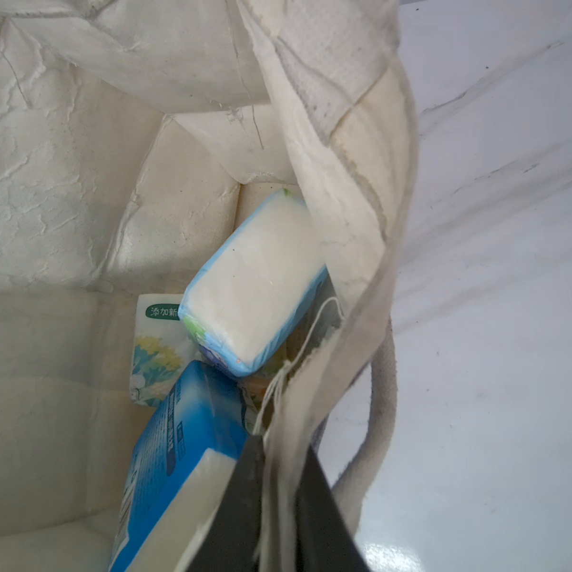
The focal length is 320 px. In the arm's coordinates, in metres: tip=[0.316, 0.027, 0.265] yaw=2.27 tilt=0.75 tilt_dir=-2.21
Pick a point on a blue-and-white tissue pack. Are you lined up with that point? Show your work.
Blue-and-white tissue pack: pixel (249, 294)
Where the gripper would land, going straight down: (277, 456)
Error right in the picture ≈ -0.029 m
Error up in the picture ≈ 0.059 m
Picture right, in the arm's axes = (cos(yaw), sin(yaw)) = (cos(2.27), sin(2.27)) = (-0.644, 0.765)
Picture up, in the arm's axes = (-sin(yaw), cos(yaw)) = (-0.765, -0.644)
Move = error right · picture right + error up · picture up = -0.029 · (-0.644, 0.765) + 0.059 · (-0.765, -0.644) = (-0.026, -0.060) m
Goal = tip + move = (0.316, 0.027) + (-0.026, -0.060) = (0.290, -0.033) m
Length of the move = √((-0.026)² + (-0.060)²) = 0.065 m
Lined up (within 0.02 m)? 0.065 ≥ 0.02, so no
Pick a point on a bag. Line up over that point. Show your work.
Bag: pixel (106, 120)
Where the gripper would land, going straight down: (277, 456)
Error right in the picture ≈ -0.118 m
Error up in the picture ≈ 0.161 m
Picture right, in the arm's axes = (cos(yaw), sin(yaw)) = (cos(2.27), sin(2.27)) = (-0.644, 0.765)
Picture up, in the arm's axes = (-sin(yaw), cos(yaw)) = (-0.765, -0.644)
Move = error right · picture right + error up · picture up = -0.118 · (-0.644, 0.765) + 0.161 · (-0.765, -0.644) = (-0.047, -0.194) m
Goal = tip + move = (0.316, 0.027) + (-0.047, -0.194) = (0.269, -0.167) m
Length of the move = √((-0.047)² + (-0.194)²) = 0.200 m
Already lined up (within 0.02 m)? 0.200 ≥ 0.02, so no
